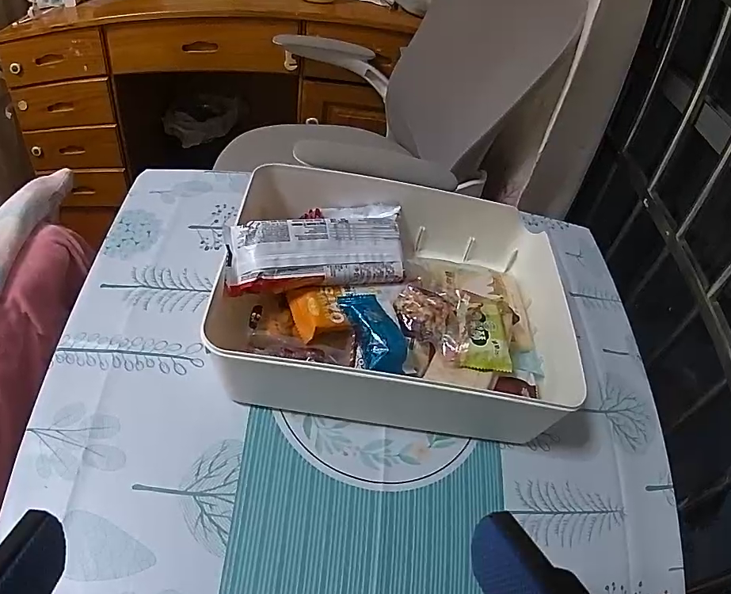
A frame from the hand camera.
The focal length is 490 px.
Depth to the white rectangular bin at (394, 408), please. Roughly is fine. 39 cm
Estimate the true distance between the grey office chair at (465, 71) and the white rectangular bin at (394, 408). Roughly is fine. 65 cm
Distance of the long silver packet at (318, 241) from the lens? Roughly is fine. 42 cm
